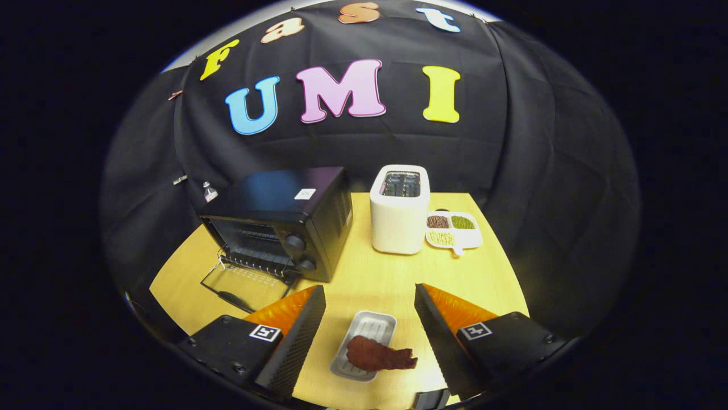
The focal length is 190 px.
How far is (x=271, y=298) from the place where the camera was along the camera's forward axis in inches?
12.86

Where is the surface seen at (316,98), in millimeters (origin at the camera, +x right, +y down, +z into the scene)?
(-217, -535, 605)

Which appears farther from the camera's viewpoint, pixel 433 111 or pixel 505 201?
pixel 505 201

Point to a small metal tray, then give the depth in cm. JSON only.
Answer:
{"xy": [372, 327], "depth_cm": 25.3}

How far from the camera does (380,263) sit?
40.6cm

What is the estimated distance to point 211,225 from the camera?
1.141 feet

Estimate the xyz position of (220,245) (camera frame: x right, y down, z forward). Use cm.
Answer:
(-40.6, 10.2, 38.2)

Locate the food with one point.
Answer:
(378, 353)

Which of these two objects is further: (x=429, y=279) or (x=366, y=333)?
(x=429, y=279)

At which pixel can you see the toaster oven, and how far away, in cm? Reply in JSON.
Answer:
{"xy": [285, 220], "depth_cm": 27.1}

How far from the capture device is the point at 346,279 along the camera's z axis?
0.37 metres

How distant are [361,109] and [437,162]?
16.47 inches

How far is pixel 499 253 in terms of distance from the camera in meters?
0.38

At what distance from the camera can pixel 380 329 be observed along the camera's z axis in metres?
0.25

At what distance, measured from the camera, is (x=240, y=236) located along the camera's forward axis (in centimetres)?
45.5

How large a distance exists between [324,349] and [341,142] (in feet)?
2.60

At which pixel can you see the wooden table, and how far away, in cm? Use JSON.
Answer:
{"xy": [364, 273], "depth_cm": 38.7}

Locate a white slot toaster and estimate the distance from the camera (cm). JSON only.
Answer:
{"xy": [400, 211], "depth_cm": 36.8}

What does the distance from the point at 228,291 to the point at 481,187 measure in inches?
44.27

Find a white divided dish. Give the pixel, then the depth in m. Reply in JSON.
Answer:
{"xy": [455, 231], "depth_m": 0.450}

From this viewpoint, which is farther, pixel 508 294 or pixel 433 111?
pixel 433 111

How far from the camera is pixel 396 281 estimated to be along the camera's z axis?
362 millimetres

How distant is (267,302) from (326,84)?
852 mm
